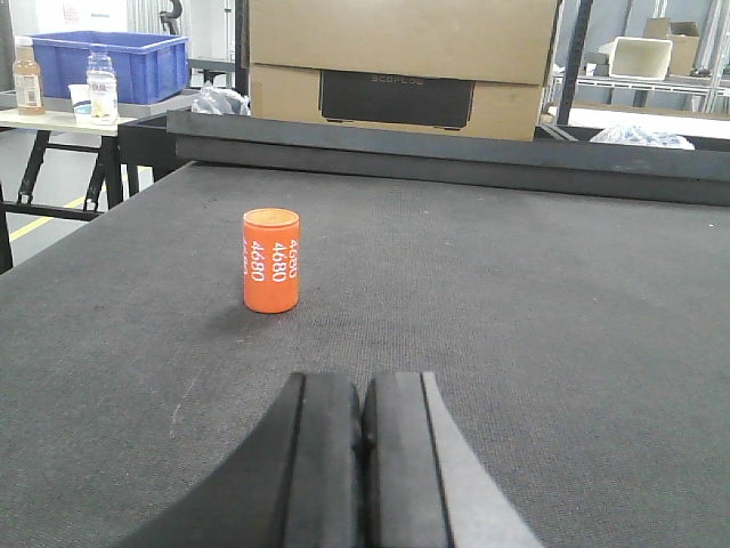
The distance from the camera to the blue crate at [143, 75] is 1.41 m.
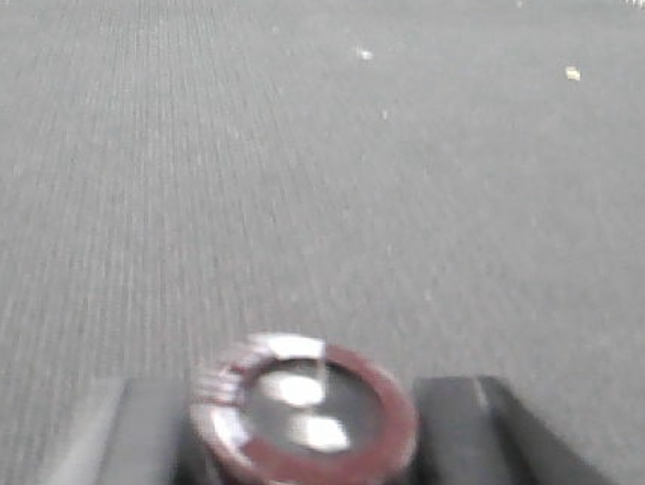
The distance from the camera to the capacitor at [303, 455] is 0.09 m.
